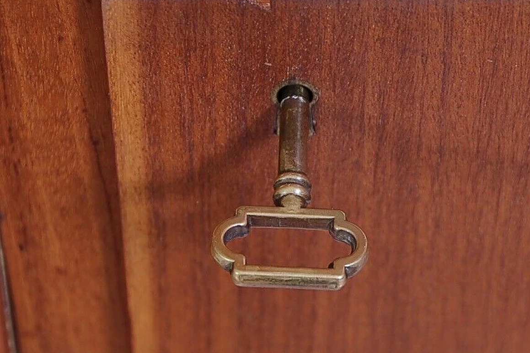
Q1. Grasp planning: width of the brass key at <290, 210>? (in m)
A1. Close to 0.027 metres.

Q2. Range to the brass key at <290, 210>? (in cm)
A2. That's 22.9 centimetres.

